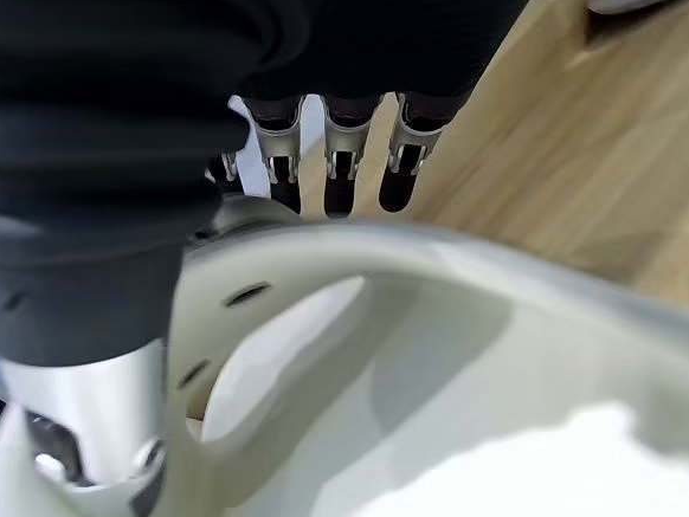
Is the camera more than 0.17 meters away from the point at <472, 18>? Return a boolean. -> false
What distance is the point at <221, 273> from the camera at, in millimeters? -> about 99 millimeters
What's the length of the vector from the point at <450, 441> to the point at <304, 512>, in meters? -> about 0.059 meters
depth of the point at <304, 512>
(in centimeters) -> about 13.0 centimeters
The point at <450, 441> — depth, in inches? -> about 4.8 inches
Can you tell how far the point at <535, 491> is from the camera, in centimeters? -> about 10.4 centimeters
